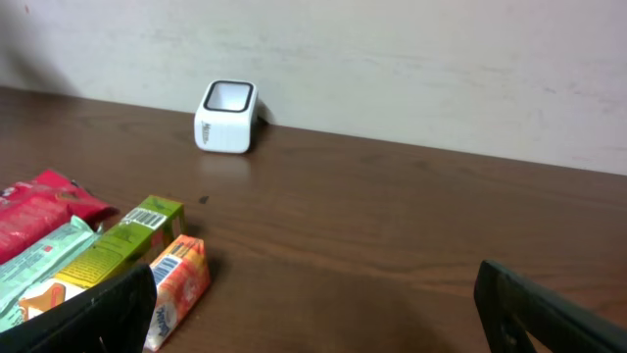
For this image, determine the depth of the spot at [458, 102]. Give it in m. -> 0.544m
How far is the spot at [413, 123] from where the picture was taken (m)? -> 0.576m
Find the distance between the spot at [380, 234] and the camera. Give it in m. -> 0.369m
